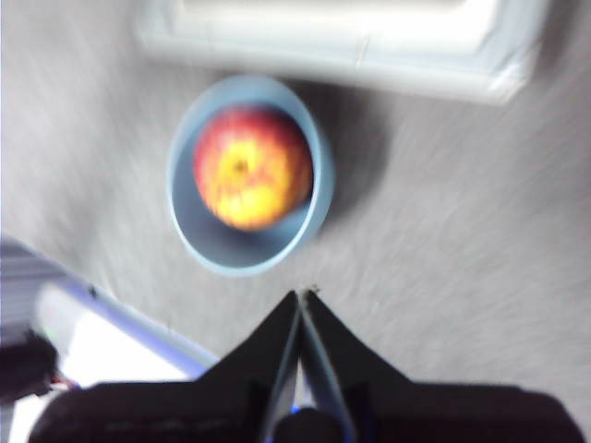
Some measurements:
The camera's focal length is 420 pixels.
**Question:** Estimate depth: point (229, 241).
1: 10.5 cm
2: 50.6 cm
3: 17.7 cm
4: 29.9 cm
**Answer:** 4: 29.9 cm

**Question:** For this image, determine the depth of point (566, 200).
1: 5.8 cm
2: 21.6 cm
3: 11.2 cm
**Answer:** 2: 21.6 cm

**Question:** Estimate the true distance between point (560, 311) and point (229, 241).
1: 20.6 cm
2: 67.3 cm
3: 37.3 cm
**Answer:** 1: 20.6 cm

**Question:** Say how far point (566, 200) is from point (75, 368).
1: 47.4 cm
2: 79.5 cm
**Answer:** 1: 47.4 cm

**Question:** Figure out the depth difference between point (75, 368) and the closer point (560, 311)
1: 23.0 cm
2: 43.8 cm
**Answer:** 1: 23.0 cm

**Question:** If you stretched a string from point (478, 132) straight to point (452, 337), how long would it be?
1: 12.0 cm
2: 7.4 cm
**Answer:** 1: 12.0 cm

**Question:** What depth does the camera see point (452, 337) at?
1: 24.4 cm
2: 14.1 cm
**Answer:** 1: 24.4 cm

